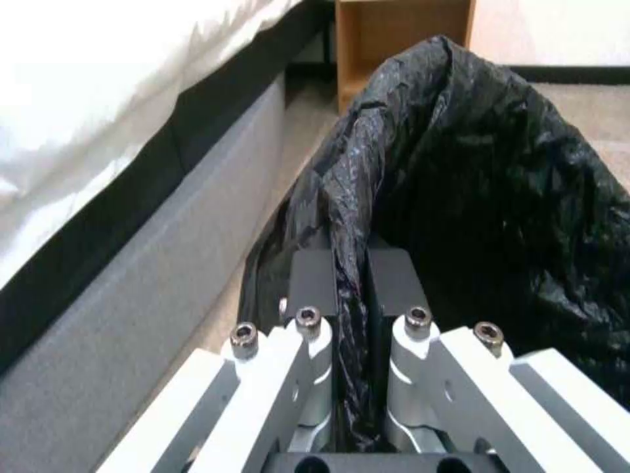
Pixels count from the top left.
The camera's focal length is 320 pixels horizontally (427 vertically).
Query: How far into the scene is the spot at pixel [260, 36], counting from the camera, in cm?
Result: 70.9 centimetres.
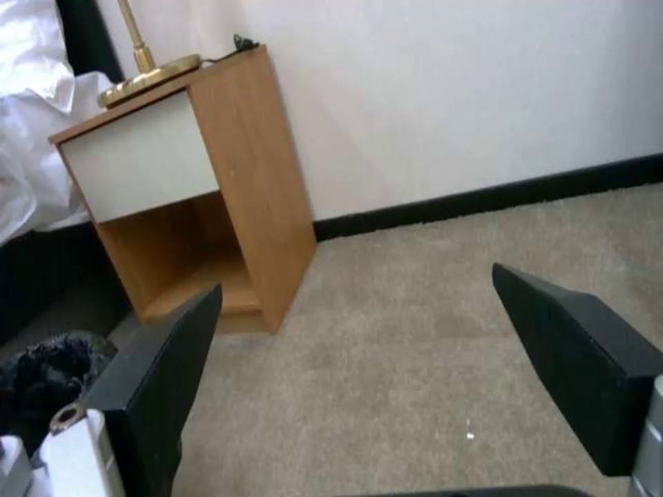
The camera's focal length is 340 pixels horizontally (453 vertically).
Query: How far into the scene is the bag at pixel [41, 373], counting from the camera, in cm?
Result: 42.3 centimetres.
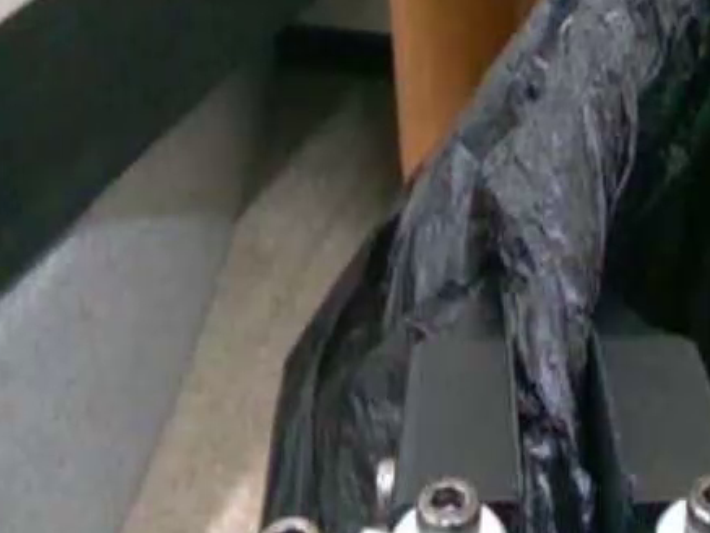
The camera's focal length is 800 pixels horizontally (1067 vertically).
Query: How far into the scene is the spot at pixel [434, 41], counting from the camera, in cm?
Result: 73.3 centimetres.
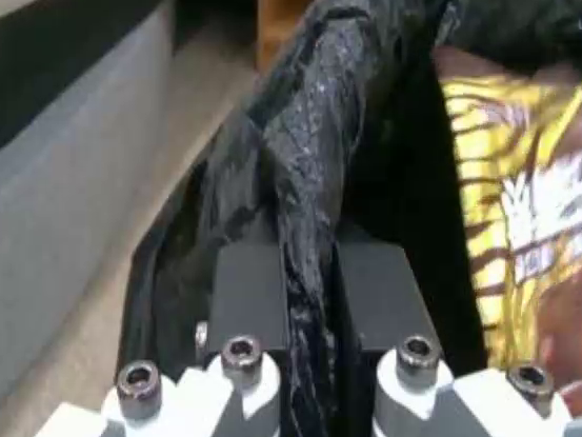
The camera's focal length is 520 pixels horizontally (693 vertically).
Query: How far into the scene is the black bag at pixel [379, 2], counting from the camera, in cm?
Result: 14.5 centimetres.
